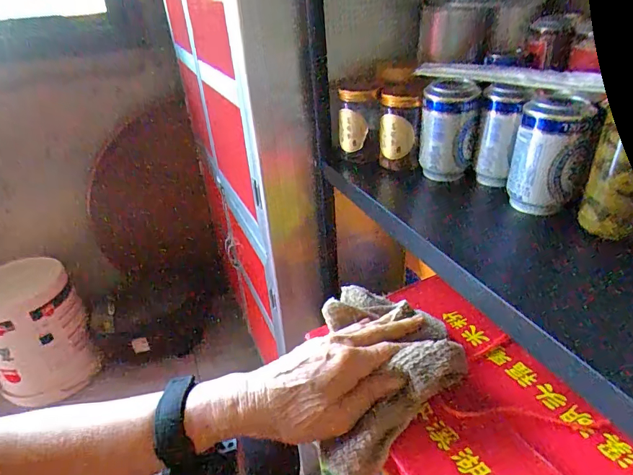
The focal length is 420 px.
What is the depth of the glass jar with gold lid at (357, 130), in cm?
59.7
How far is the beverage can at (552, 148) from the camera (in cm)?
44.0
